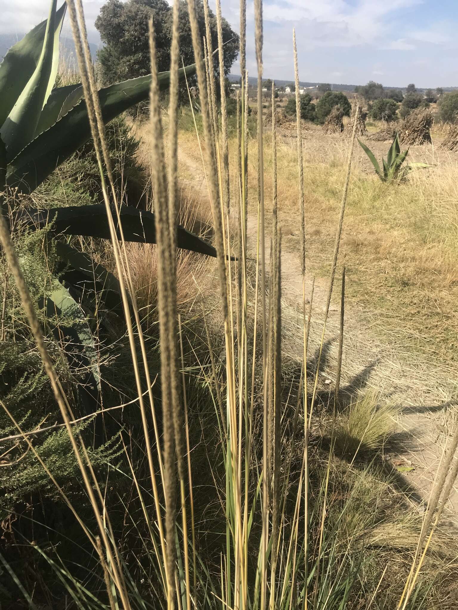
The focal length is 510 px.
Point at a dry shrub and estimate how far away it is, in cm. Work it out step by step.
Pixel: (366, 425)
Edge pixels: (339, 448), (389, 404)
Size in the image = √((389 − 339)² + (448 − 404)²) = 67 px
Physical size ≈ 40.4 cm
Distance = focal length × physical size / size in the image = 510 × 40.4 / 67 = 307.5 cm
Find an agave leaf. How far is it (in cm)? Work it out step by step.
Pixel: (100, 227)
Edge pixels: (18, 211), (214, 249)
Size in the image = √((214 − 18)² + (249 − 211)²) = 200 px
Physical size ≈ 105.8 cm
Distance = focal length × physical size / size in the image = 510 × 105.8 / 200 = 269.8 cm
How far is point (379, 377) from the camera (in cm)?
362.0
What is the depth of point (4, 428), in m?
2.21
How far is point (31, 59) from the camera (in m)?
2.95
